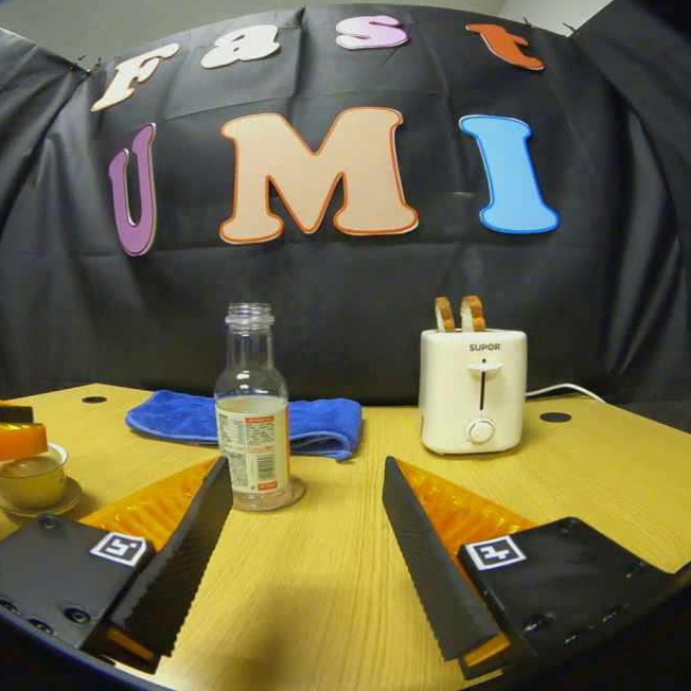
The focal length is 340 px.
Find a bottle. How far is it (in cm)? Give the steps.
Position in the image: (252, 426)
Edge pixels: (216, 412), (288, 401)
Size in pixels = sqrt((288 - 216)**2 + (412 - 401)**2) = 73 px
Actual size ~ 5.7 cm
Depth = focal length * actual size / size in pixels = 340 * 5.7 / 73 = 26.5 cm
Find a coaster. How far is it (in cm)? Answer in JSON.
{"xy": [289, 494], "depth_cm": 27.5}
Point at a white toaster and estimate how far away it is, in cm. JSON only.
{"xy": [473, 389], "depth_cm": 34.5}
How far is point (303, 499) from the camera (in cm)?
28.5
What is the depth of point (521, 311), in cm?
53.5
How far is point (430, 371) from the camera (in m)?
0.39
